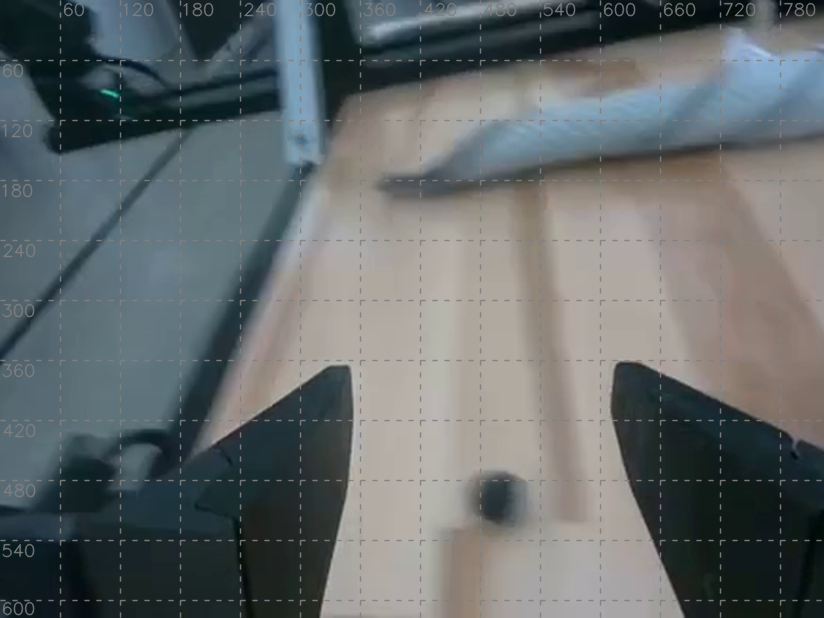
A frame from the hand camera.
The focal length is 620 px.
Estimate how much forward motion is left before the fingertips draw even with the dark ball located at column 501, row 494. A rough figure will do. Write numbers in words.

fifty-three millimetres

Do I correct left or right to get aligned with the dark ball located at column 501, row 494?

right

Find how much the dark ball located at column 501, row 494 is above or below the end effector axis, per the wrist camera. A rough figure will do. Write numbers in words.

down sixty-eight millimetres

